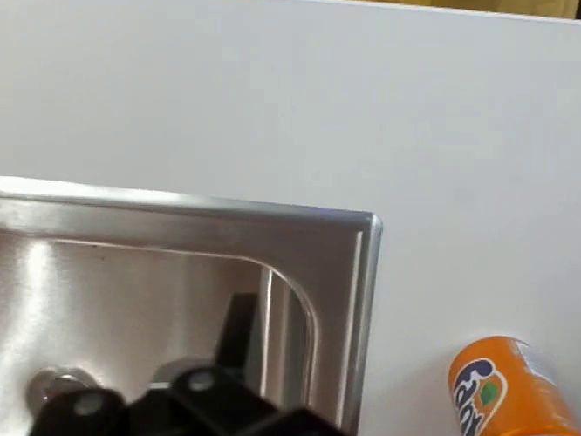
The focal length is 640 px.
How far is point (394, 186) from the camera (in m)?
0.368
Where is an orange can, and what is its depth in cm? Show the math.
Pixel: (513, 412)
Opposite edges: (457, 413), (555, 388)
Apparent size = sqrt((555 - 457)^2 + (413 - 388)^2) = 101 px
Actual size ≈ 5.3 cm
Distance from the camera = focal length * actual size / apparent size = 640 * 5.3 / 101 = 33.6 cm
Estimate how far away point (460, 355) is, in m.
0.392
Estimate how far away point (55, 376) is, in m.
0.520
